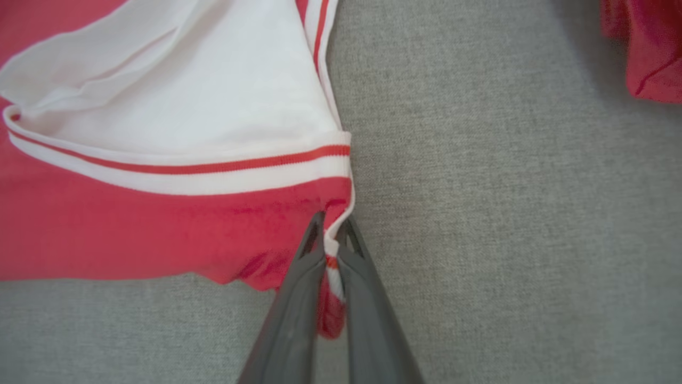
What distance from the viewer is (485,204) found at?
0.103 metres

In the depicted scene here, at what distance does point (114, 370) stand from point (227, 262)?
80mm

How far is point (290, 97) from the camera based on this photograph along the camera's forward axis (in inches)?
4.50

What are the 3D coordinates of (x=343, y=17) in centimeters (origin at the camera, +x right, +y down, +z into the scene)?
(0.1, -9.2, 12.2)

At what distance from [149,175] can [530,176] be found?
0.166m

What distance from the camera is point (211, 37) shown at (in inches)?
4.93

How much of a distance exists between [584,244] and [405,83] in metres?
0.097

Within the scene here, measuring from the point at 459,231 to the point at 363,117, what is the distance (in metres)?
0.062

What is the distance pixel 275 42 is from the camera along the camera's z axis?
0.120m

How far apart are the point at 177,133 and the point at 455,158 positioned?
0.125 m

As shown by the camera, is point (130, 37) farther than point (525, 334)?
Yes

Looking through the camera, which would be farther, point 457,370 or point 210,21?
point 210,21

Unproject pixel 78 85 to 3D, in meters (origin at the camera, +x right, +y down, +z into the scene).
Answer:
(-0.135, -0.064, 0.126)

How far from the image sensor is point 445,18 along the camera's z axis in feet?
0.382

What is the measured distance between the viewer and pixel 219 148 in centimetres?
11.7

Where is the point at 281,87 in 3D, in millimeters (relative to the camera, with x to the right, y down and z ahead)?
(-27, -55, 116)

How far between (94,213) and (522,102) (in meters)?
0.199

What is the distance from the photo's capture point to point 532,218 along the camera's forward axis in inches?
3.97

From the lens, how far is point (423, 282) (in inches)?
4.07

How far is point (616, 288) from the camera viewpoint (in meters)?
0.095
